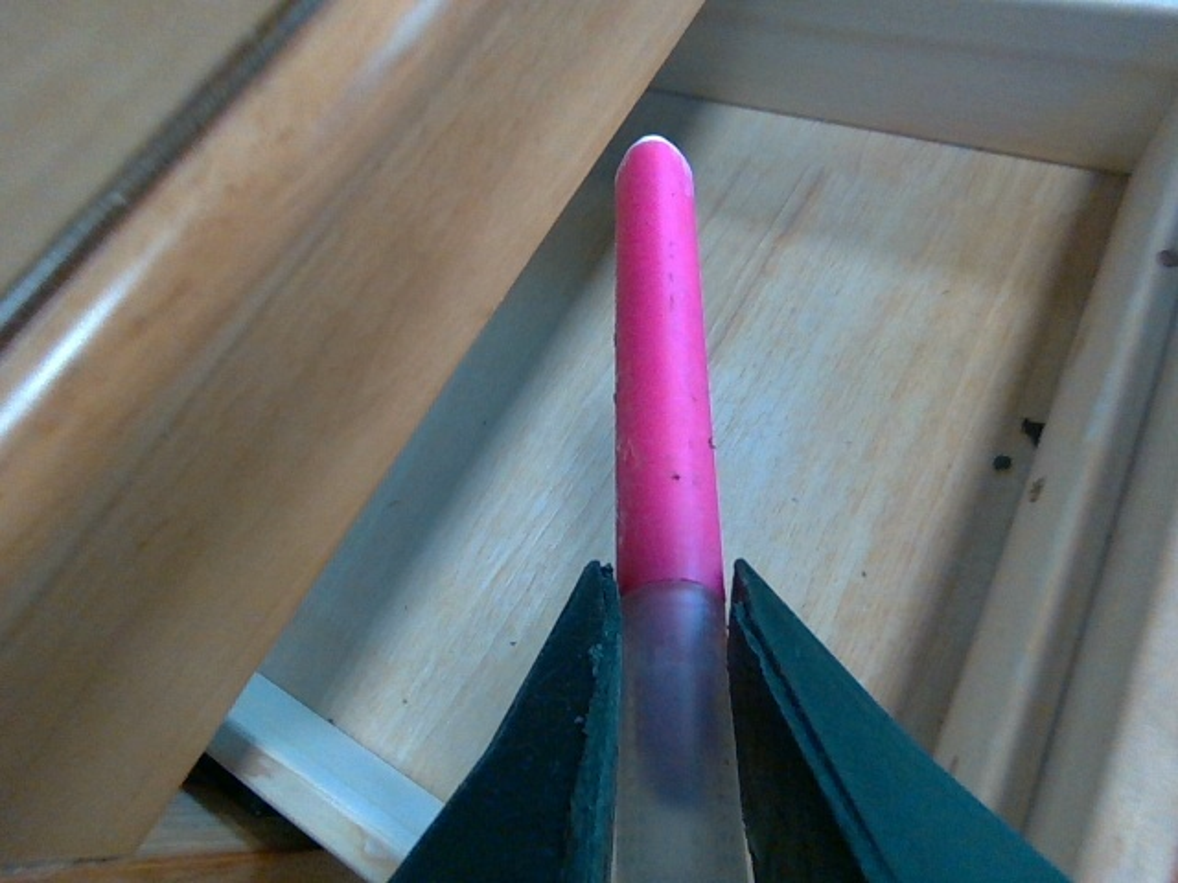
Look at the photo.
Q: So how far away from us is the bright pink cylindrical marker at (669,506) in this picture? Give it in cm. Answer in a sentence.
A: It's about 10.7 cm away.
Q: I'd like to know the width of the bright pink cylindrical marker at (669,506). Give it in cm. Tell me briefly.
A: 1.5 cm or so.
